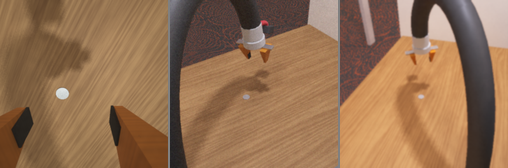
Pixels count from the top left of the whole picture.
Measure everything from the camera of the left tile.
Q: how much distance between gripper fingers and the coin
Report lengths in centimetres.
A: 14.5cm in a straight line.
